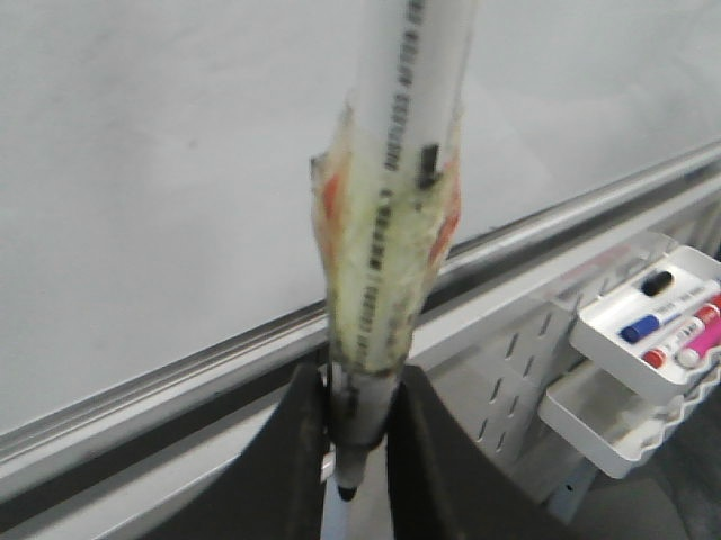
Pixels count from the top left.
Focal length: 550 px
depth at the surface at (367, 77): 7.2 centimetres
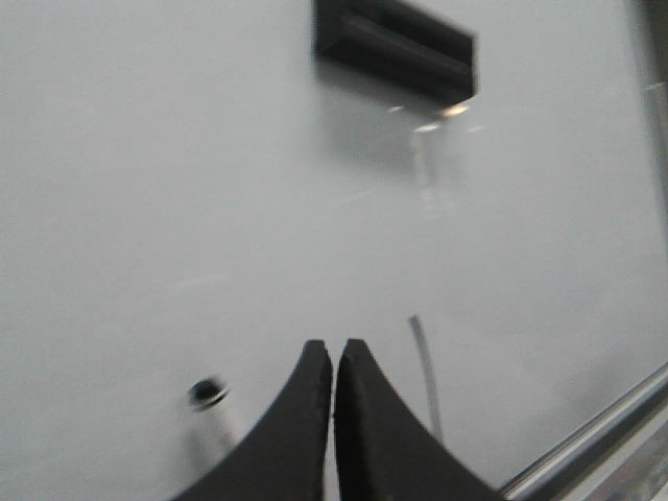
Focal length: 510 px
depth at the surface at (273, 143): 28.1 centimetres
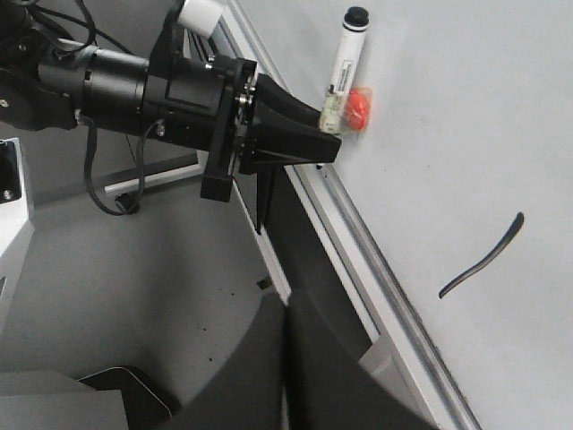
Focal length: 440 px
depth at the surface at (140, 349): 108.5 centimetres
